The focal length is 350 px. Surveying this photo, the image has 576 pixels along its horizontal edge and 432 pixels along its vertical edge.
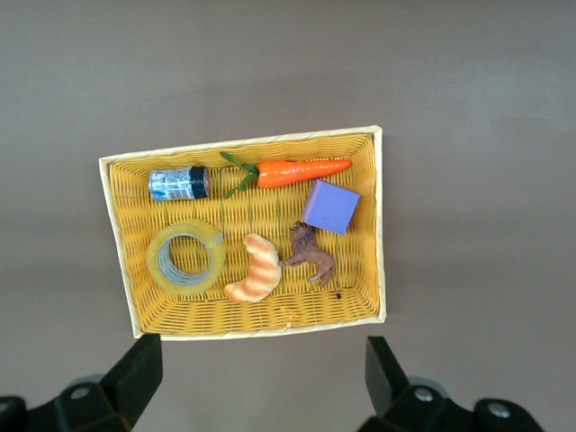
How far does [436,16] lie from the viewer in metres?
0.51

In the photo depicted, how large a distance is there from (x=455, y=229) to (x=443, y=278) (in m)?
0.08

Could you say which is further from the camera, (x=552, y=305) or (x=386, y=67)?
(x=552, y=305)

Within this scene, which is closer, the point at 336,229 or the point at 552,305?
the point at 336,229

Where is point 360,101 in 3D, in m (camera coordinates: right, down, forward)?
(0.106, -0.176, 0.526)

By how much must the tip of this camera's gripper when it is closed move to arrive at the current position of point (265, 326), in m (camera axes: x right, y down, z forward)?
(-0.028, 0.108, 0.371)

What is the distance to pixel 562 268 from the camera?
57.2cm

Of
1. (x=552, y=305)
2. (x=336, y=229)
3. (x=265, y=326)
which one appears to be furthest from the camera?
(x=552, y=305)

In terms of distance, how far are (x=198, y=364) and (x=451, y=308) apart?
444 millimetres

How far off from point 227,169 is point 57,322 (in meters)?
0.39

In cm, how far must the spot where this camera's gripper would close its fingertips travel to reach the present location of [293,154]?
37.5

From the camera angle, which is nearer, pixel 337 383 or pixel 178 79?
pixel 178 79

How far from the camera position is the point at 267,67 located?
0.52 metres

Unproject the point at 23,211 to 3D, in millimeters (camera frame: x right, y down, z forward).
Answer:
(-426, -10, 551)

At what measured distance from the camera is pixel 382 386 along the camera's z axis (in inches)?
4.78

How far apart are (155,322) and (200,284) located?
0.10 meters

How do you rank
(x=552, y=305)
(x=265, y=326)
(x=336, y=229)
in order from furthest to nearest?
1. (x=552, y=305)
2. (x=265, y=326)
3. (x=336, y=229)

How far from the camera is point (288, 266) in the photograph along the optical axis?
1.859 ft

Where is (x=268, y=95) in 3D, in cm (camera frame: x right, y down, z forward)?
(-3.2, -18.3, 52.4)

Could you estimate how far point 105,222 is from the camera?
1.826ft

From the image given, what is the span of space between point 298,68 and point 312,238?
256 millimetres

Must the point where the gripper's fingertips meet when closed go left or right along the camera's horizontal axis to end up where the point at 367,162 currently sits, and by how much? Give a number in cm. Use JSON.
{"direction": "right", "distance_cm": 12.1}

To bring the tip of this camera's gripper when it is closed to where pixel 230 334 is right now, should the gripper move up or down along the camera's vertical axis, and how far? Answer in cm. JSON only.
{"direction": "down", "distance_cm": 11.7}

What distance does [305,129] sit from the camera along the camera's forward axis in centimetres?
53.3

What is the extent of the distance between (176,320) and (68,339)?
0.683 ft

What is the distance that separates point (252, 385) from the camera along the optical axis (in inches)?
24.04

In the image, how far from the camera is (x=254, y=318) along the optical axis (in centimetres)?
54.8
